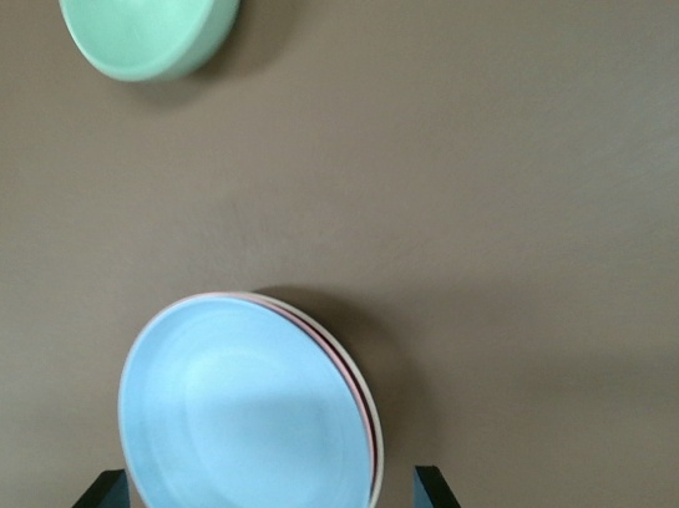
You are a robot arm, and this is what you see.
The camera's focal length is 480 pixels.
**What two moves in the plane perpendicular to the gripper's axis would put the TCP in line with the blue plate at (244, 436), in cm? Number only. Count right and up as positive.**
(-3.0, -5.8)

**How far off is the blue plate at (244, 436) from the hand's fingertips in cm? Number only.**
18.8

